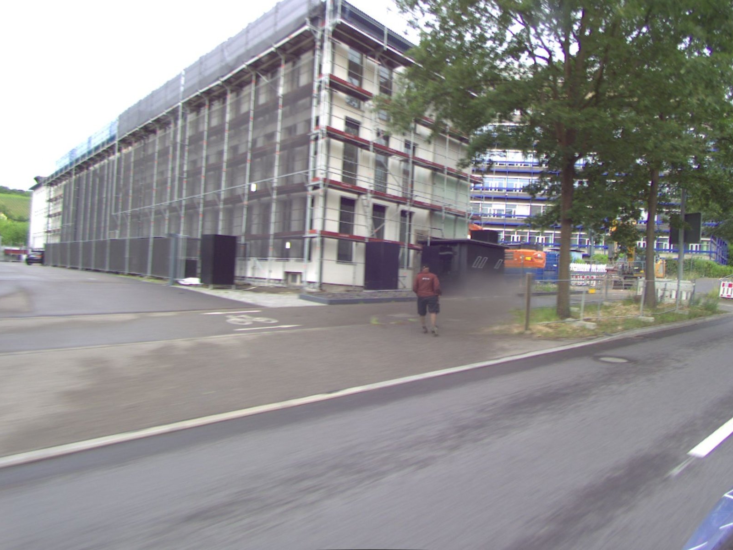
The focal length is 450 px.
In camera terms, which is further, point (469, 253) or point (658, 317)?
point (469, 253)

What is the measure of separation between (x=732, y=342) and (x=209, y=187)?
23.3m

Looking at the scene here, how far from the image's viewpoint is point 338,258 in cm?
1981

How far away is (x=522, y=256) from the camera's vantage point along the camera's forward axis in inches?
1221

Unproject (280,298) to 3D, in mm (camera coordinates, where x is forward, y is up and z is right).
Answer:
(14537, -706, -2741)

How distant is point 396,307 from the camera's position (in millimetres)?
13506

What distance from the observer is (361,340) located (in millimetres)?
8397

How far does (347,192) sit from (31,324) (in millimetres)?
13326

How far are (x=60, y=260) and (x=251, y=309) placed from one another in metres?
32.8

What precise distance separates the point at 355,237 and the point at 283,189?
3.78 metres

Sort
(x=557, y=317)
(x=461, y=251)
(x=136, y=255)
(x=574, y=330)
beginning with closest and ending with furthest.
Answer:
(x=574, y=330), (x=557, y=317), (x=461, y=251), (x=136, y=255)

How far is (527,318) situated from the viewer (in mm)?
12008

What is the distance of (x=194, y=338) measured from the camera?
7762 mm

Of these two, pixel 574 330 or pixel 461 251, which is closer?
pixel 574 330

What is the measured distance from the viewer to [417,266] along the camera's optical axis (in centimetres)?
2283

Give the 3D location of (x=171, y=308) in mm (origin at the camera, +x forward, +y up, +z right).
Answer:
(11216, -787, -4779)

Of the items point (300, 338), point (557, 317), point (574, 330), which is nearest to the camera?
point (300, 338)

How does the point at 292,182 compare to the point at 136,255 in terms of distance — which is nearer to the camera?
the point at 292,182

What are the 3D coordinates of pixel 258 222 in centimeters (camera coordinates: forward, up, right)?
(2093, 233, -494)

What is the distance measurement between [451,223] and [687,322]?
12.8 meters

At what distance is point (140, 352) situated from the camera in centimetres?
677

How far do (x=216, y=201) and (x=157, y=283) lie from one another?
7.40m

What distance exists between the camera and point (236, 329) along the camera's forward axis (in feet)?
28.9
